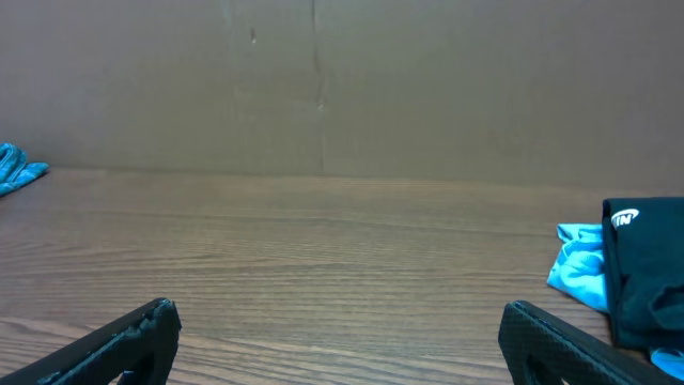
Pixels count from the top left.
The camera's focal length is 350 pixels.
Operator: The white logo left of the gripper? Answer yes or no.
Robot: No.
Operator: Still short of the white logo after the jaws advance 13in straight ahead? Answer yes or no.
Robot: No.
